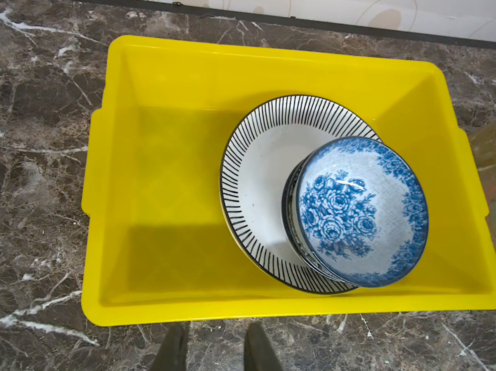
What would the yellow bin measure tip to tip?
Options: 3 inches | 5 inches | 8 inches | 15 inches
15 inches
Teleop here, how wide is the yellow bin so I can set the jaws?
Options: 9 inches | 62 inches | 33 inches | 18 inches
9 inches
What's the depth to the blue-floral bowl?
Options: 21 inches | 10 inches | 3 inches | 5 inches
10 inches
